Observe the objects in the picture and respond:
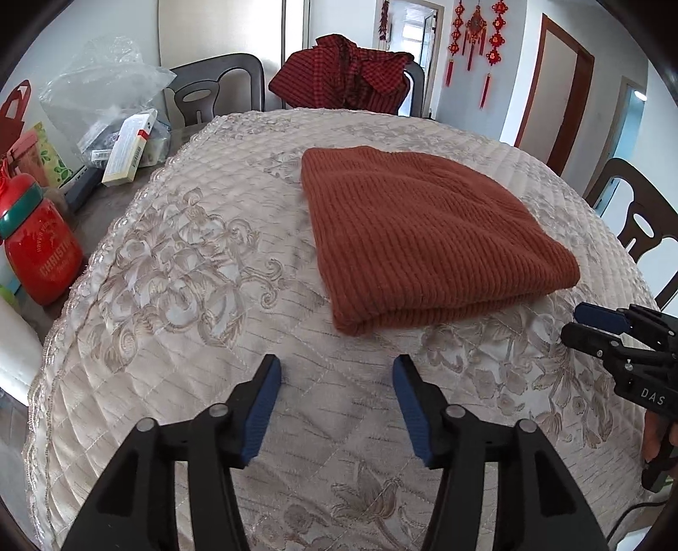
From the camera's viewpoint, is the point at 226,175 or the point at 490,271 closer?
the point at 490,271

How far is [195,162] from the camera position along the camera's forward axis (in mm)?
284

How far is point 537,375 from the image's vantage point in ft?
0.403

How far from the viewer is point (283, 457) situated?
0.318 feet

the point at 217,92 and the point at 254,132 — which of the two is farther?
the point at 217,92

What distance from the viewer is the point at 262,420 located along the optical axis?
3.33 inches

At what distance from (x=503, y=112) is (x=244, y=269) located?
2603 mm

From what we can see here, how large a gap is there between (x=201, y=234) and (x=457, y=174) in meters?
0.227

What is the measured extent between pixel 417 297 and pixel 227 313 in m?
0.105

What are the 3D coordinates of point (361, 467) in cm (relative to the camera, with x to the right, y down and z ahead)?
(1.2, 7.7, 9.6)

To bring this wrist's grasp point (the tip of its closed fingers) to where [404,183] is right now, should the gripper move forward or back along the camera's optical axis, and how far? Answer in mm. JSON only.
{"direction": "forward", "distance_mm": 33}

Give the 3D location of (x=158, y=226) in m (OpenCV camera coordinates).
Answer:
(-0.163, -0.060, 0.196)

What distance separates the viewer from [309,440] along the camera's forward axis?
10.3 cm

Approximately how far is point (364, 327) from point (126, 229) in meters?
0.244

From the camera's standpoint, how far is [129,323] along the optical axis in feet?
0.432

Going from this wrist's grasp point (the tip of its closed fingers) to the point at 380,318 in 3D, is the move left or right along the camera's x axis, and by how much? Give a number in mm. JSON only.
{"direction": "right", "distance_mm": 23}

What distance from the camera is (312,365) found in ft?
0.418

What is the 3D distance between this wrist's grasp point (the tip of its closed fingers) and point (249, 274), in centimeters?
8.0

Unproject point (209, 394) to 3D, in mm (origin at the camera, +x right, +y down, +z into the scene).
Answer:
(-63, 52, 113)

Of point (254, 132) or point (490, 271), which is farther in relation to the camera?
point (254, 132)

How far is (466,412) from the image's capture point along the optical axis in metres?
0.072

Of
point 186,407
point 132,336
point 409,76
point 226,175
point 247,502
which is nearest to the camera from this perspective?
point 247,502

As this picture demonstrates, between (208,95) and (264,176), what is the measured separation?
59.1 centimetres

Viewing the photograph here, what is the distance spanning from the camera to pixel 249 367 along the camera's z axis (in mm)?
124

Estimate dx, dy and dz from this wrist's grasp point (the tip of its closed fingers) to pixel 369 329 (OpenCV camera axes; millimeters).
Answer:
(18, -15, 0)

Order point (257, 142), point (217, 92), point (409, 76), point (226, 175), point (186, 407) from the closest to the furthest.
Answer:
1. point (186, 407)
2. point (226, 175)
3. point (257, 142)
4. point (217, 92)
5. point (409, 76)

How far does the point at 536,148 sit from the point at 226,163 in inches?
117.62
